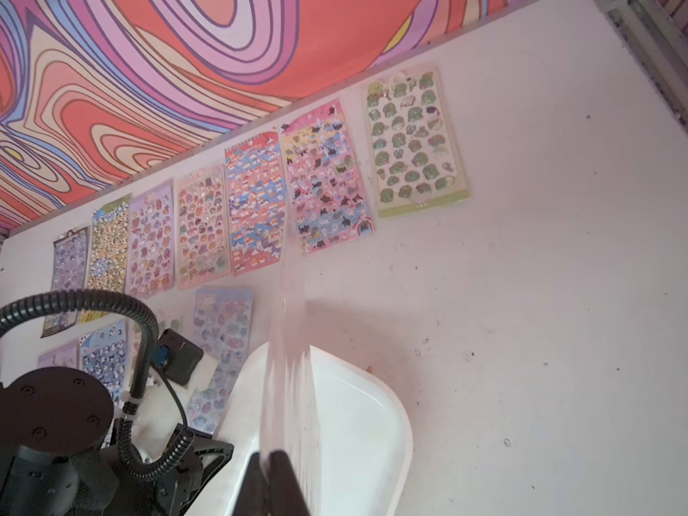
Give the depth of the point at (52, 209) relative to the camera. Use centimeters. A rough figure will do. Looks like 66 centimeters.
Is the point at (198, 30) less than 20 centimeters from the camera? No
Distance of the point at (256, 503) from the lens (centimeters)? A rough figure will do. The depth is 7 centimeters.
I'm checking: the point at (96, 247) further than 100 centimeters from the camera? No
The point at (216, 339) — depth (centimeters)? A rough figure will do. The point at (216, 339) sits about 44 centimeters away.
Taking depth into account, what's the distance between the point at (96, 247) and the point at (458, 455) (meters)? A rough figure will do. Roughly 0.63 meters.
